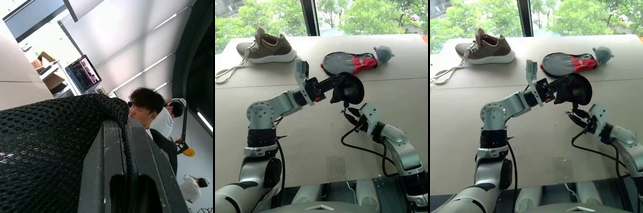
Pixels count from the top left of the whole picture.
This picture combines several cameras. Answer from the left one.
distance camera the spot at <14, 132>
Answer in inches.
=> Depth: 4.3 inches.
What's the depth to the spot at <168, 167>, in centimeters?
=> 6.5 centimeters from the camera.
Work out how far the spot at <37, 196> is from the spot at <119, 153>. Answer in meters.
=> Estimated: 0.063 meters.
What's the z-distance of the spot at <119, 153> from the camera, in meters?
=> Approximately 0.067 meters.
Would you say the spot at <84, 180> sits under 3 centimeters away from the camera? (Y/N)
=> N
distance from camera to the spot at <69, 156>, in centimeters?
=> The camera is 10.2 centimeters from the spot at <69, 156>.
